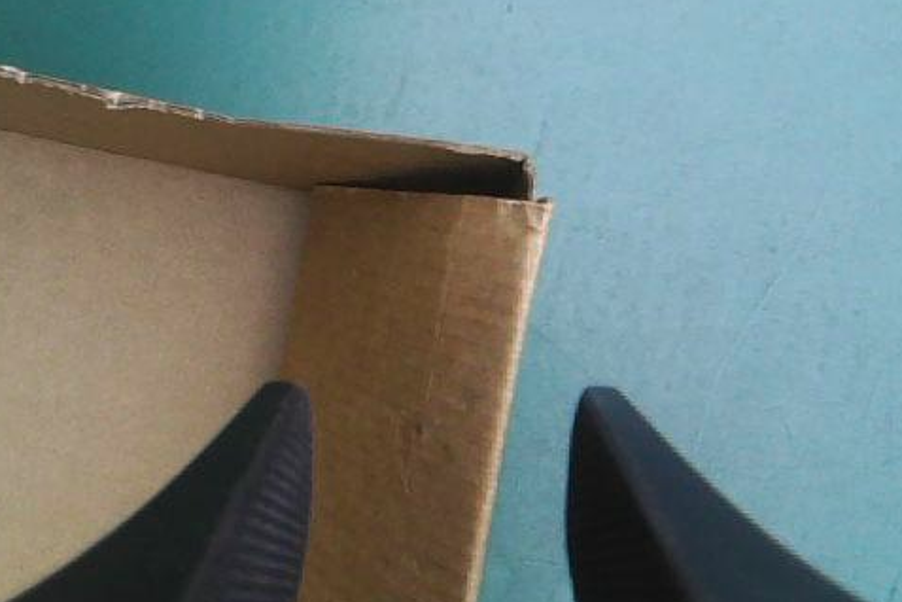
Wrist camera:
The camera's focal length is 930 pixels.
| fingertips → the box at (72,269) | 7 in |
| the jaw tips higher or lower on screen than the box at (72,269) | lower |
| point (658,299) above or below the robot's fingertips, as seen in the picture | above |
